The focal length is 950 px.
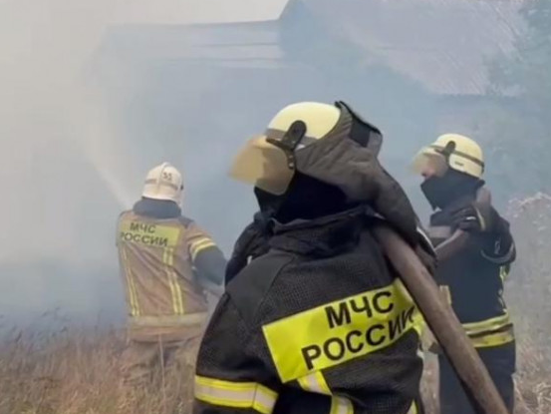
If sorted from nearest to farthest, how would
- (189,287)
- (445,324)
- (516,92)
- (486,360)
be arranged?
(445,324), (486,360), (189,287), (516,92)

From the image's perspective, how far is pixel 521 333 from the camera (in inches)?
285

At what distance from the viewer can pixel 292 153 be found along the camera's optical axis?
6.79ft

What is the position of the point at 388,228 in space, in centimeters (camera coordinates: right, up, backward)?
(25, -5, -214)

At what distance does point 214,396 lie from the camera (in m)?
2.03

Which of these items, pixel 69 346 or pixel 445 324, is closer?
pixel 445 324

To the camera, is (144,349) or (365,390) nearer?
(365,390)

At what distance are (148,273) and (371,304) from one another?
357cm

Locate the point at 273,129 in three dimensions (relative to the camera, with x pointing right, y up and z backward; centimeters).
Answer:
(-1, 17, -213)

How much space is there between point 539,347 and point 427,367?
3.43ft

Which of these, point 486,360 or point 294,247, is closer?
point 294,247

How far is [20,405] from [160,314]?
1.24 meters

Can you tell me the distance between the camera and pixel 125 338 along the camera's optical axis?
22.6 feet

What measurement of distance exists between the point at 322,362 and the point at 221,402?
0.23 meters

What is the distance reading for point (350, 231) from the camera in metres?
2.12

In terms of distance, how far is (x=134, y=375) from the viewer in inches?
210

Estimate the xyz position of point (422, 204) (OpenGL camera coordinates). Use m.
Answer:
(1.96, 0.04, -12.82)

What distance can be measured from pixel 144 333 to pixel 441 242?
82.2 inches

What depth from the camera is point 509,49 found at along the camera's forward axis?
17.9 metres

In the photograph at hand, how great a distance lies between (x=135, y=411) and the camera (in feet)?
14.6

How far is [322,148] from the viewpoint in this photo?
2.06 meters

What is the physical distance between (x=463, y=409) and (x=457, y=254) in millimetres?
687

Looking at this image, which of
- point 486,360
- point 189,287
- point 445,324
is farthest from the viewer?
point 189,287
